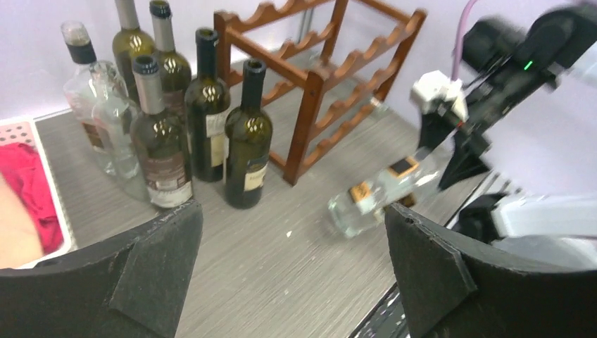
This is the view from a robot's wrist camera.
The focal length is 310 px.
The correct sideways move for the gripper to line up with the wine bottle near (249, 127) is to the left.
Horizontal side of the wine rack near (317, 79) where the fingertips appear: left
